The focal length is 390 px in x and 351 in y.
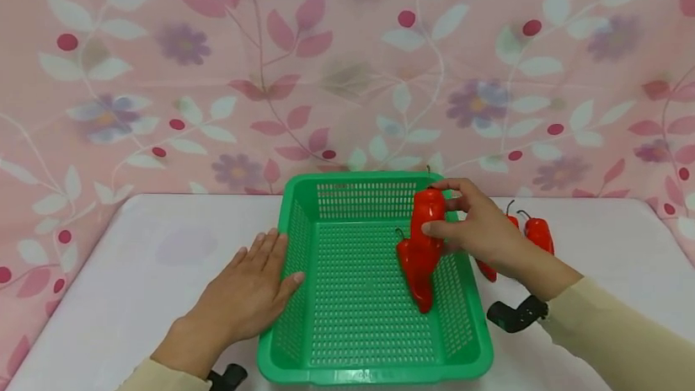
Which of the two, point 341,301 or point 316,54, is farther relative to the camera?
point 341,301

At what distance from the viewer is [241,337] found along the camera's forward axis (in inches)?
17.06

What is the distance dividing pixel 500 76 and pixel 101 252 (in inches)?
27.91

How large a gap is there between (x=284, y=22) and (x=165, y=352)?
43.9 centimetres

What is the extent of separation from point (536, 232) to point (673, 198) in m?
0.265

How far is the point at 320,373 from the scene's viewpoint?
44.5 cm

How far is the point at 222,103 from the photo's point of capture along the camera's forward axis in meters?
0.625

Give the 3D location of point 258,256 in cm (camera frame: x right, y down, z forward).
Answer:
(-11.8, 8.8, 53.5)

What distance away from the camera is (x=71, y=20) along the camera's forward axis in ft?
1.610

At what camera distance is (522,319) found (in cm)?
42.2

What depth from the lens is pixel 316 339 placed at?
0.570 m

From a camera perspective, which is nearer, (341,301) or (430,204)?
(430,204)

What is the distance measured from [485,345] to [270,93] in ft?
1.574

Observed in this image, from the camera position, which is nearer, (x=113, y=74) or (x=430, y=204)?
(x=430, y=204)

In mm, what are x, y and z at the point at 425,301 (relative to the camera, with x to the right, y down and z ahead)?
(114, 171, 585)

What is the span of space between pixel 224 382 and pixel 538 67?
0.594 meters

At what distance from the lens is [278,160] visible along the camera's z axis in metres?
0.708

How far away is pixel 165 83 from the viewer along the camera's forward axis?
59.5 cm

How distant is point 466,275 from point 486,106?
28.7cm

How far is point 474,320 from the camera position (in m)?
0.473

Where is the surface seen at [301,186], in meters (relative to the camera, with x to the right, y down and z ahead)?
(-0.076, -0.018, 0.660)
